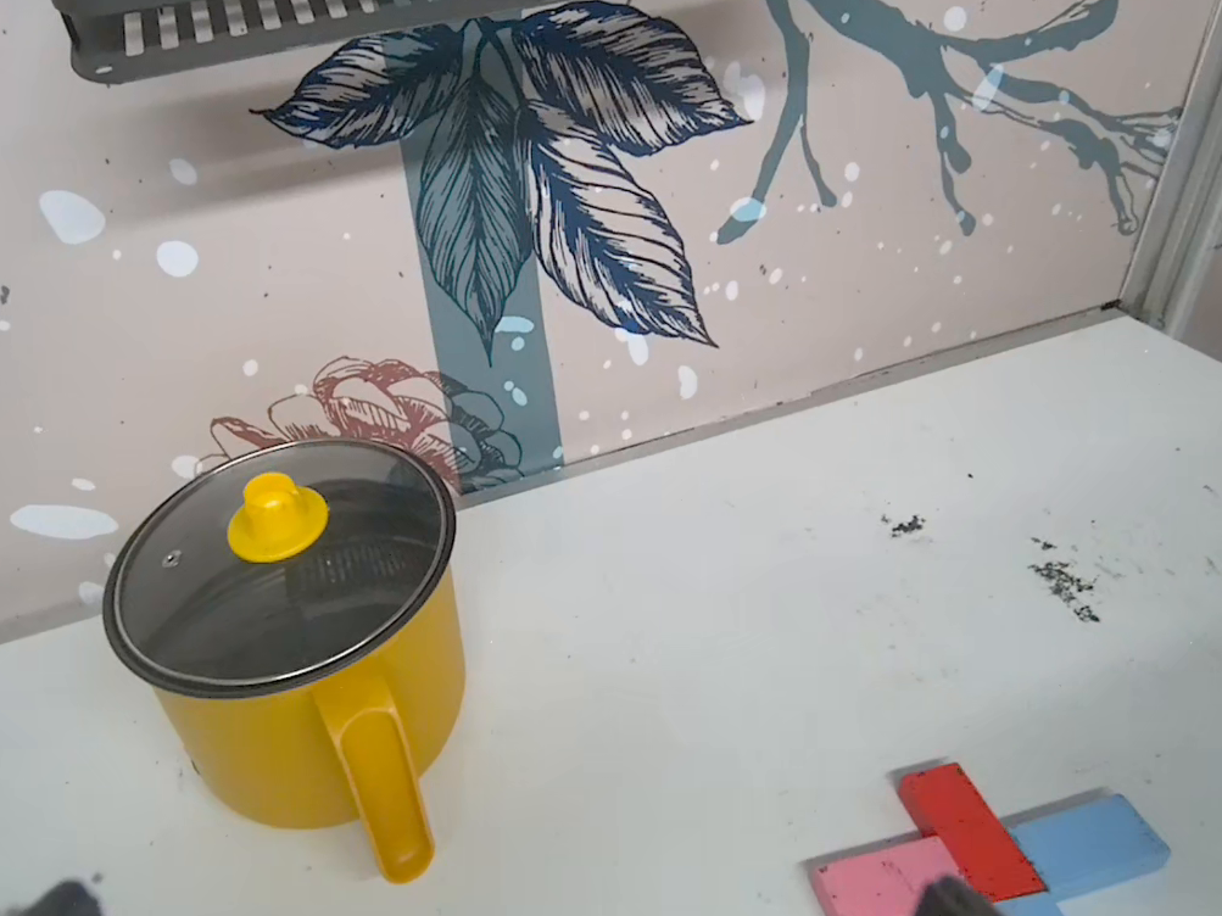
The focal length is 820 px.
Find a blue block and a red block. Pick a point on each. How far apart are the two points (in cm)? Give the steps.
Blue block: at (1094, 844), depth: about 36.5 cm
Red block: at (948, 809), depth: about 38.4 cm
Difference in the image plane: about 5.6 cm
Depth difference = 38.4 - 36.5 = 1.9 cm
Distance = sqrt(difference in the image plane^2 + depth difference^2) = sqrt(5.6^2 + 1.9^2) = 5.9 cm
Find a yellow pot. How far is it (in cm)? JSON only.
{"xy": [282, 596], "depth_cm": 37.6}
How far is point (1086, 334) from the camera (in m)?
0.70
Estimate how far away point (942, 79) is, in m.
0.61
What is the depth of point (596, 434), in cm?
67.3
